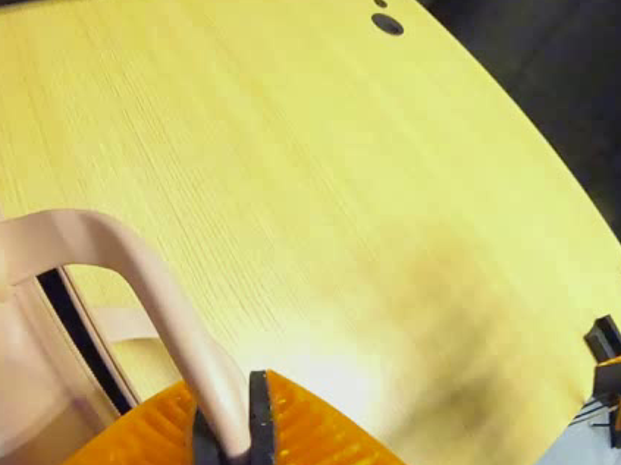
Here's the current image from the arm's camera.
The camera sees the spot at pixel (554, 19) at a depth of 79.9 centimetres.
The camera is separated from the spot at pixel (538, 233) by 58.2 centimetres.
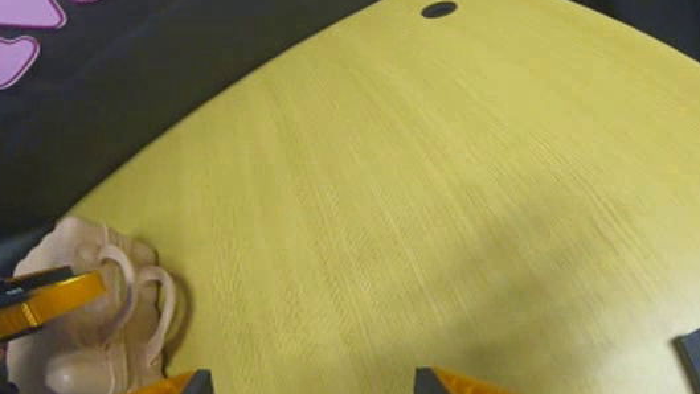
The camera sees the spot at pixel (103, 143) at a depth of 66.8 centimetres.
The camera is separated from the spot at pixel (451, 101) by 43.5 centimetres.
